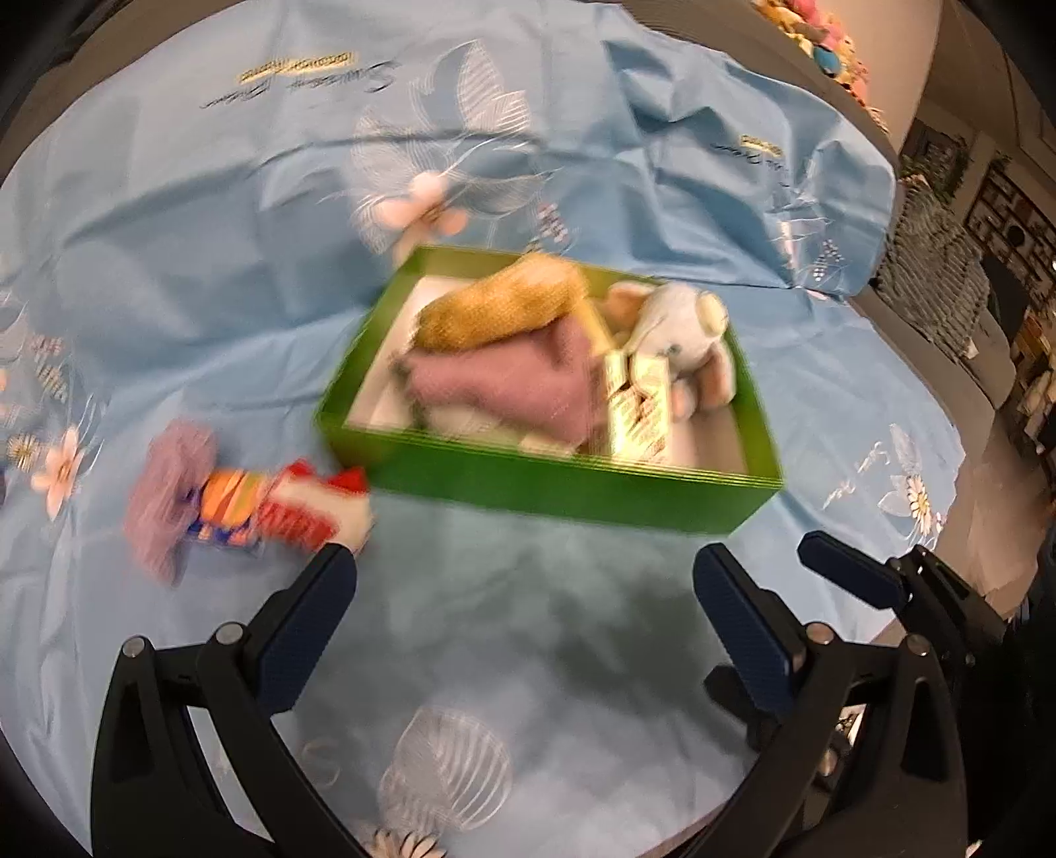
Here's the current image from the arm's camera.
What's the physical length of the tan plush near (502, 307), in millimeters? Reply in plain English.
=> Measured end to end, the tan plush near (502, 307) is approximately 106 mm.
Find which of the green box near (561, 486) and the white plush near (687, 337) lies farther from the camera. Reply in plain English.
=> Between the white plush near (687, 337) and the green box near (561, 486), the one that lies farther from the camera is the white plush.
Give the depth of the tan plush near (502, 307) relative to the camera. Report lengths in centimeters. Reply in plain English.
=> The range from the camera to the tan plush near (502, 307) is 21.4 cm.
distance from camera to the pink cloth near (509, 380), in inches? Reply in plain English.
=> The pink cloth near (509, 380) appears at a camera distance of 8.4 in.
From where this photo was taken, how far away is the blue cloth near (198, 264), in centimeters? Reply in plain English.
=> The blue cloth near (198, 264) appears at a camera distance of 23.6 cm.
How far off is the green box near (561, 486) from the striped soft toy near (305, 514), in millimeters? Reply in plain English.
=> The real-world distance between the striped soft toy near (305, 514) and the green box near (561, 486) is approximately 146 mm.
